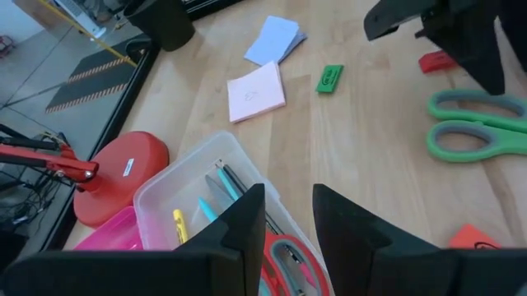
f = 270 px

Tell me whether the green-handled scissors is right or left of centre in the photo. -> Right
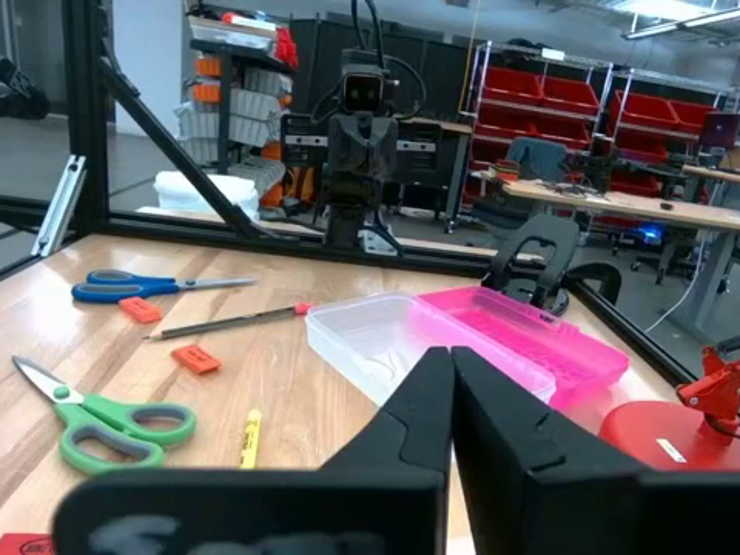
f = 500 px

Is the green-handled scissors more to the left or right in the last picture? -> Left
